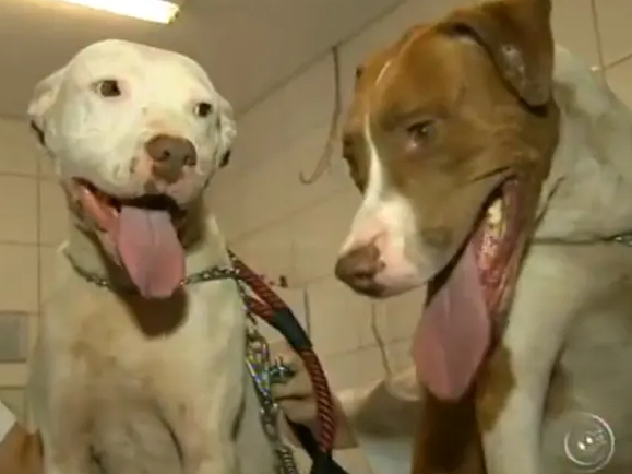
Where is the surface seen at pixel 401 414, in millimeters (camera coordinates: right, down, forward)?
(135, 281, 1645)

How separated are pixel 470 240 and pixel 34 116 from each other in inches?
25.5

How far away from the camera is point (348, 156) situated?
117cm

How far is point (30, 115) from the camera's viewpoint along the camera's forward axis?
1.40 meters

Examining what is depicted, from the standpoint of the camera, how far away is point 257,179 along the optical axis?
2.78 m

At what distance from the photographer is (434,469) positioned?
120cm

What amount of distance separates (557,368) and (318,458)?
0.37 meters

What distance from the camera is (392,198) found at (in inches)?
42.0

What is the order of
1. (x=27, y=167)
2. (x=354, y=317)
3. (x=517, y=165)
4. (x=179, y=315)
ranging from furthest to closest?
(x=27, y=167) > (x=354, y=317) > (x=179, y=315) > (x=517, y=165)

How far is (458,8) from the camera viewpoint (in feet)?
3.85

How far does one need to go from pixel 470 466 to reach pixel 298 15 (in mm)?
1381

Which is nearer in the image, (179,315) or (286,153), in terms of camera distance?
(179,315)

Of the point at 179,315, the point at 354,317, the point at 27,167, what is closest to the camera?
the point at 179,315

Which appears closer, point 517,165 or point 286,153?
point 517,165

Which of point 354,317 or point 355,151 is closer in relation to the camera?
point 355,151

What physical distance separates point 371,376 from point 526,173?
126 centimetres

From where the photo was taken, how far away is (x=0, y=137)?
275cm

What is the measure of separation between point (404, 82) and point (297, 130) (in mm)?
1528

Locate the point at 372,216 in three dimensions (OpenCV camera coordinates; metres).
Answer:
(0.06, -0.02, 1.06)

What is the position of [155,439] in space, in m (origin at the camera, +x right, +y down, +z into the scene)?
(-0.20, 0.25, 1.30)

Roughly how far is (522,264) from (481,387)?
0.45 ft

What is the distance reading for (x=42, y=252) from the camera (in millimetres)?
2758

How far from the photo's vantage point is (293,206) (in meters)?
2.60
